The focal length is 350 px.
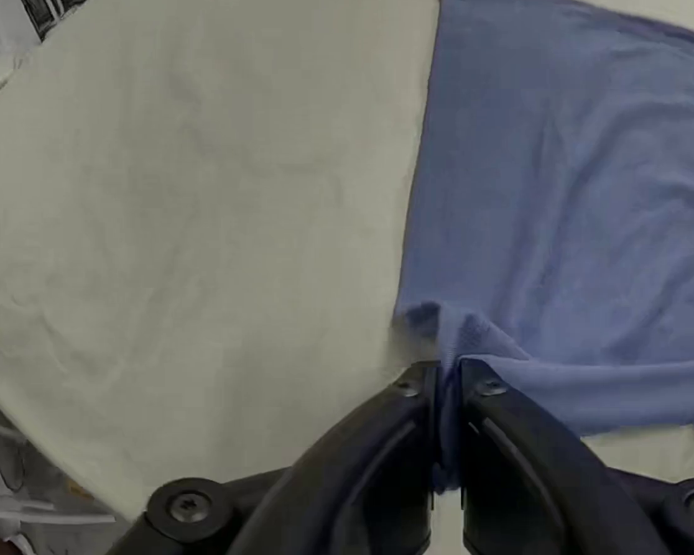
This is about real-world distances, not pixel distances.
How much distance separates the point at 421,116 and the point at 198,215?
0.539 feet

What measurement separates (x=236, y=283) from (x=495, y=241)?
0.496 feet

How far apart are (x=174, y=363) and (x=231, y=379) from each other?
0.04 meters

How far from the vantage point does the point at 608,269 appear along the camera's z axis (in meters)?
0.17

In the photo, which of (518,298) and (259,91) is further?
(259,91)

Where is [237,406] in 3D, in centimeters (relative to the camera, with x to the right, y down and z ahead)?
(-6.1, 7.0, 18.4)

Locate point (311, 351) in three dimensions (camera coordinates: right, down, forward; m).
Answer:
(-0.019, 0.039, 0.186)

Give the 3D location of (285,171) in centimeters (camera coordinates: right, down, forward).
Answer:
(-4.1, -6.6, 22.1)

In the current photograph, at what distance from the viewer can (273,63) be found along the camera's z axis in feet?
0.86

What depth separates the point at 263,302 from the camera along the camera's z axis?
19.8cm

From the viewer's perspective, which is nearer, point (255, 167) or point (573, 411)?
point (573, 411)

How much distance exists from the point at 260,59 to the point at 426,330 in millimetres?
261

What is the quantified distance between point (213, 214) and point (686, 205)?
0.33m

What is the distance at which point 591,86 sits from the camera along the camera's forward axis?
0.21m

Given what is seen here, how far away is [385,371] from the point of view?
17.8 cm

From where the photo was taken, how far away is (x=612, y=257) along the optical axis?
0.563ft

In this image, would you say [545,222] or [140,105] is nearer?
[545,222]

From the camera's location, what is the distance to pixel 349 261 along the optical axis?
0.20 meters

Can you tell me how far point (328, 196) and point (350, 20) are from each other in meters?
0.20

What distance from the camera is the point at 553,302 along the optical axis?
173mm

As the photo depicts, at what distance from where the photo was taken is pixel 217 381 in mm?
190

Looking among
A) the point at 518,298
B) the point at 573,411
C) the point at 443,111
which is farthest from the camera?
the point at 443,111

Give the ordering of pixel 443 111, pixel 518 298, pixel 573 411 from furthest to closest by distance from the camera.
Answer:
1. pixel 443 111
2. pixel 518 298
3. pixel 573 411
